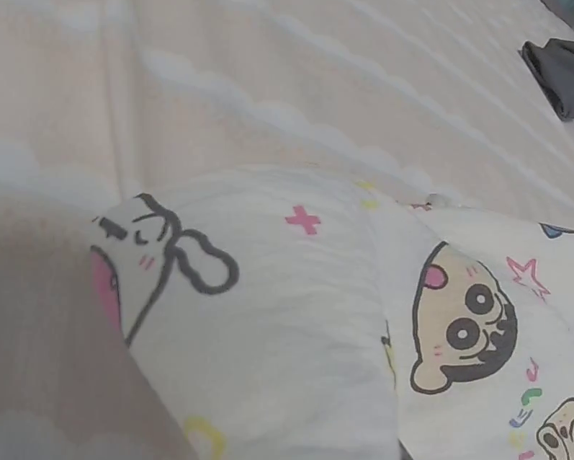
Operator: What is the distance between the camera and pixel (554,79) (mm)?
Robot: That's 431 mm.
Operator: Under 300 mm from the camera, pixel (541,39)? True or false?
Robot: false
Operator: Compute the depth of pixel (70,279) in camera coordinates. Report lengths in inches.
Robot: The camera is 4.2 in from pixel (70,279).
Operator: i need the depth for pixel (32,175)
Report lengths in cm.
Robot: About 11.2 cm from the camera.
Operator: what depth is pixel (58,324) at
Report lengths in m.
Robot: It's about 0.100 m away.
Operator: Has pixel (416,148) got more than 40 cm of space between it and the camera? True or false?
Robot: false
